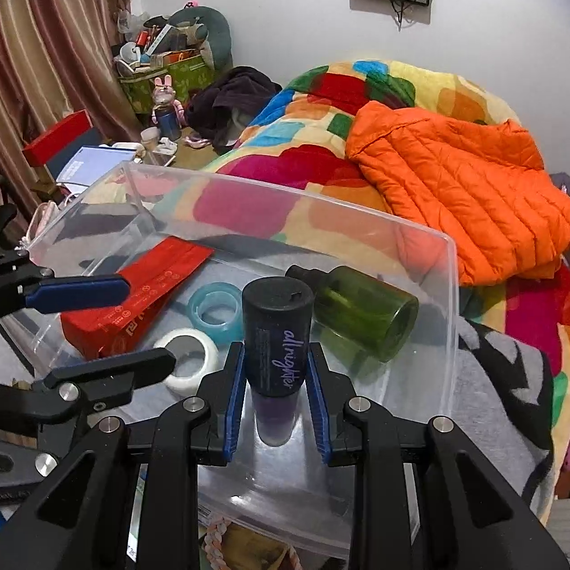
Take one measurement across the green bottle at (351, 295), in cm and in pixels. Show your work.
True size ≈ 4.0 cm
Endpoints: (334, 333), (362, 272)
Size in pixels = √((362 - 334)² + (333 - 272)²) = 67 px
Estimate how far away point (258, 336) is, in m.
0.096
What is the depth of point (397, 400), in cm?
13.1
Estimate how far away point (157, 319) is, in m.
0.189
